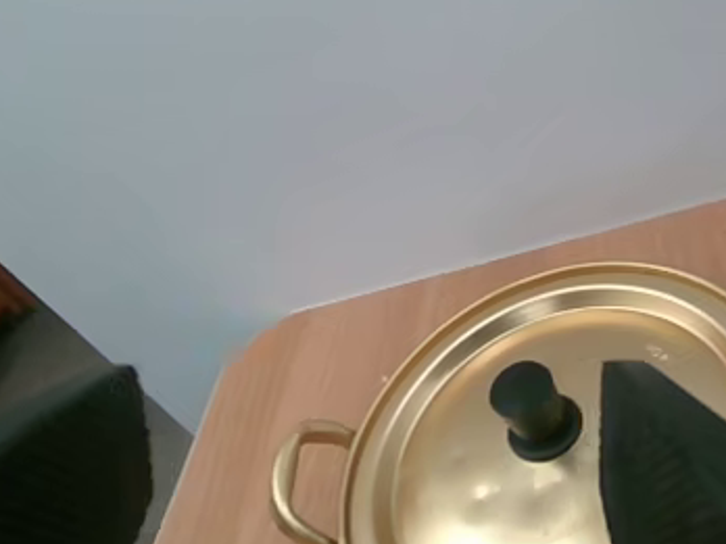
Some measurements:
[request] In the image, to move the black knob located at (537, 405) to the lid located at (466, 509), is the direction down or up?
[reply] Down
[request] Compared with 0.01 metres, is the black knob located at (537, 405) wider?
[reply] Yes
